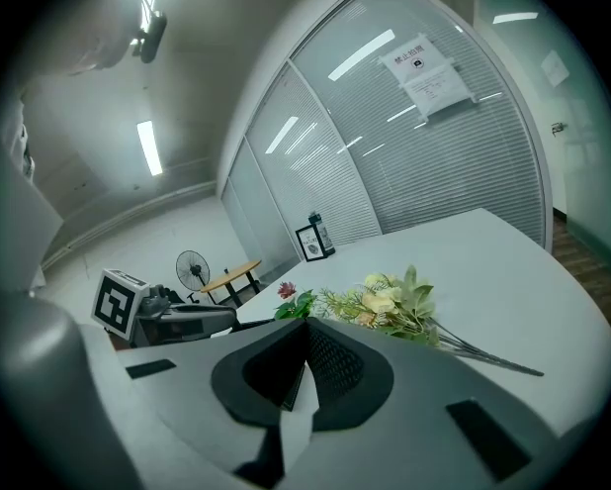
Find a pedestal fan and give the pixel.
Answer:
(191, 267)

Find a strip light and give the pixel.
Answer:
[148,146]

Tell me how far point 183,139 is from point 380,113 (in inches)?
144.35

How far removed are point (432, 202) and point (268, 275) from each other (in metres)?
3.015

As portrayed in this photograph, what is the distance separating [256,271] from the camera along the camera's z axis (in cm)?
369.0

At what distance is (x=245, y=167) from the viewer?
2.001 meters

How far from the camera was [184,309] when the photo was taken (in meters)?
0.189

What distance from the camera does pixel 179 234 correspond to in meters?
2.988

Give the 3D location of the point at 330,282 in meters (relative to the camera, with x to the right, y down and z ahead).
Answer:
(0.088, 0.132, 0.512)

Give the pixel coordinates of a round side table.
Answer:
[229, 275]

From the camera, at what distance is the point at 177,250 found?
115.10 inches

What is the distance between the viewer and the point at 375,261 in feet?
1.647

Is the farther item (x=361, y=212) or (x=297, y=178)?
(x=297, y=178)

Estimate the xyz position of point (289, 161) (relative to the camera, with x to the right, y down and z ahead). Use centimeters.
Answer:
(-16.3, -81.9, 135.9)

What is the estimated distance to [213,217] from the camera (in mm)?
3476

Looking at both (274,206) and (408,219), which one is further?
(274,206)

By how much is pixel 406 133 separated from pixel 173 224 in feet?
14.494

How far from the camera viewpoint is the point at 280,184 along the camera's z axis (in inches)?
63.19

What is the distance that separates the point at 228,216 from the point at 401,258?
158.20 inches

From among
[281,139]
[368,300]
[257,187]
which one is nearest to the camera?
[368,300]
